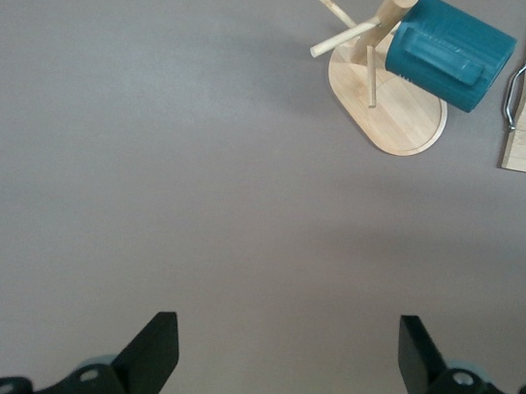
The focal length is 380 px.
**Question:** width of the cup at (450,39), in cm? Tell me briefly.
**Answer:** Around 9.8 cm, I'd say.

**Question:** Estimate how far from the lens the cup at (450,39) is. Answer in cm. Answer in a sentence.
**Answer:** The camera is 32.6 cm from the cup at (450,39).

